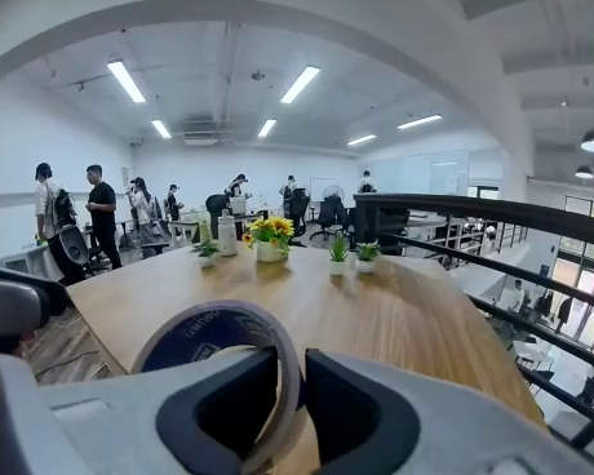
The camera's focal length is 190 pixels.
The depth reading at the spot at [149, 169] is 5.02 m.
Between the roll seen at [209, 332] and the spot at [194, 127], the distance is 6.43 m.
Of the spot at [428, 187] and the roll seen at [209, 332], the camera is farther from the spot at [428, 187].
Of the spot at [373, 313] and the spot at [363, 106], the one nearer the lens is the spot at [373, 313].
